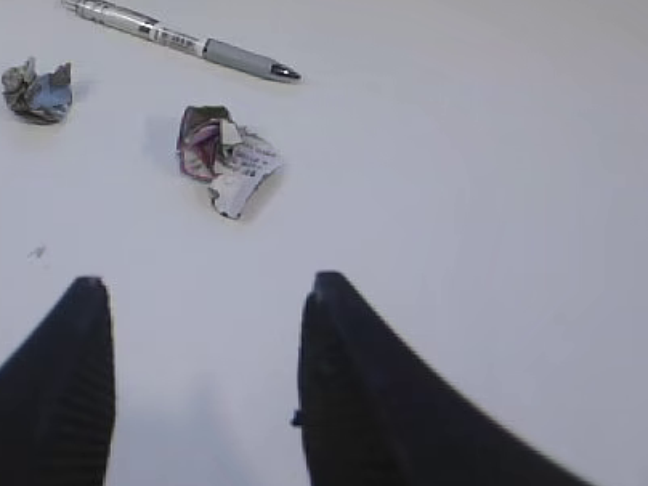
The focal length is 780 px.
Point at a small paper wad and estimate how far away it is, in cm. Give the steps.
Pixel: (223, 154)
Endpoints: (181, 125), (257, 188)
Apparent span = √((257 − 181)² + (188 − 125)²) = 99 px
Physical span ≈ 4.9 cm
Depth = focal length × physical span / apparent span = 780 × 4.9 / 99 = 38.6 cm
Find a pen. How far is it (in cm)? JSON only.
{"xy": [98, 10], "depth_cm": 46.0}
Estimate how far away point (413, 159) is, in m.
0.405
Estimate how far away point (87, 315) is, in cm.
10.1
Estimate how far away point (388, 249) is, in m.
0.373
